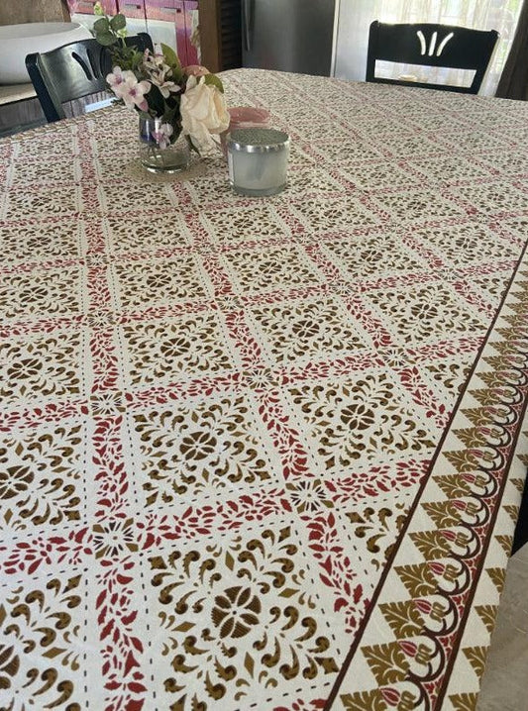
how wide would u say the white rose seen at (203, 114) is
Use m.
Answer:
0.08 m.
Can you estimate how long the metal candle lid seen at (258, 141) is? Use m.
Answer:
0.10 m.
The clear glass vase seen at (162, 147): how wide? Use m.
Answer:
0.09 m.
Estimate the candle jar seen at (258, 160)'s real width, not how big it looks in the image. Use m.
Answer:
0.10 m.
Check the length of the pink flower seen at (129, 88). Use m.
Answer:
0.08 m.
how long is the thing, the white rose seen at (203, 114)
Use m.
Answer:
0.13 m.
